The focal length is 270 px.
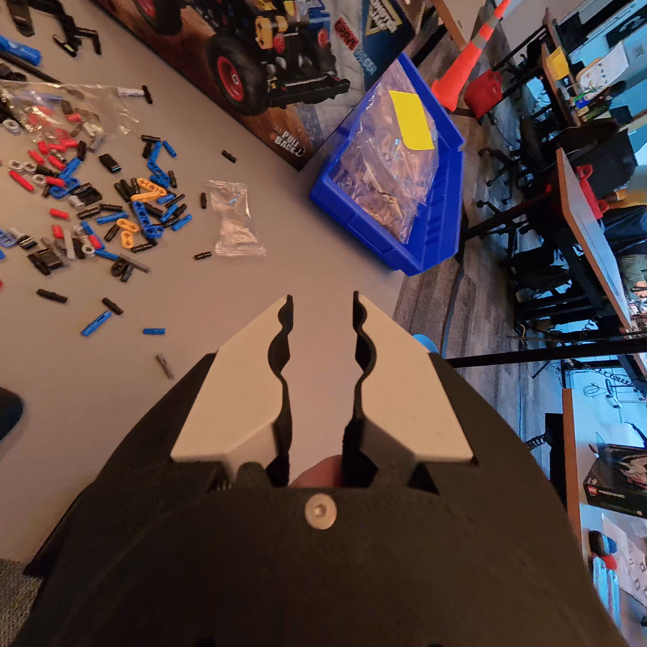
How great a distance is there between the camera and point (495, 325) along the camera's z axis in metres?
2.319

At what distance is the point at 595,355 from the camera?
0.956 metres

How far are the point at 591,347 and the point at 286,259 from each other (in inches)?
46.76

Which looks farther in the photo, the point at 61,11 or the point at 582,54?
the point at 582,54

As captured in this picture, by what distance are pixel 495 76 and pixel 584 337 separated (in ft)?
9.703

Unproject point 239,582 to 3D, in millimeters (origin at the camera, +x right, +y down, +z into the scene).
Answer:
(-13, 39, 41)

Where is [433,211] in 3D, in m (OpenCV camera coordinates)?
(0.187, -0.190, 0.461)

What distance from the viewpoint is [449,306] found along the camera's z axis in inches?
75.39

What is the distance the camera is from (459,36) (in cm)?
116.6

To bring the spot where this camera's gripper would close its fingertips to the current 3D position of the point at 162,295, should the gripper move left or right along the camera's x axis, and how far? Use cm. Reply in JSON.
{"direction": "left", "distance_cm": 14.6}

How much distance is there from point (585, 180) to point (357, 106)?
9.146 ft

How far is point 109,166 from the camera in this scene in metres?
0.236

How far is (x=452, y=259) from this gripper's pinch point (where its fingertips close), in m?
2.227

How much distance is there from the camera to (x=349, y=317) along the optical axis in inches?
14.75

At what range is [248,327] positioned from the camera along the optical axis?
0.105m

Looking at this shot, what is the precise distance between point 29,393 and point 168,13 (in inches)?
13.67

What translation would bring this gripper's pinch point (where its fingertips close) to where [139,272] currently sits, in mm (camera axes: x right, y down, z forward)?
(-162, -30, 85)

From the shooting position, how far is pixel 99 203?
0.231 meters

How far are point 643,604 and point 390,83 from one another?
1.837 meters

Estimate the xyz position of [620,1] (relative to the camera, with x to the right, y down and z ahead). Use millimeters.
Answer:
(4694, -5088, 4289)

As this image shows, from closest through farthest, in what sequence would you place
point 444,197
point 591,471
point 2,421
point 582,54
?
1. point 2,421
2. point 444,197
3. point 591,471
4. point 582,54

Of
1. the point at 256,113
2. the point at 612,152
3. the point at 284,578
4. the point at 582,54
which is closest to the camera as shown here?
the point at 284,578

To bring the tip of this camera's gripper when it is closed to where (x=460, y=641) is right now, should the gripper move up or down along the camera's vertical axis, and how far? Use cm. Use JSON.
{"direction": "down", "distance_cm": 5.8}

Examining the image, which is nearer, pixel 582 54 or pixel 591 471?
pixel 591 471

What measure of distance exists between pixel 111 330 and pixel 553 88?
434.9 cm

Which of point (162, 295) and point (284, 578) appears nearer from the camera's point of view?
point (284, 578)

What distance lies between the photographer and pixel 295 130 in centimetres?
32.6
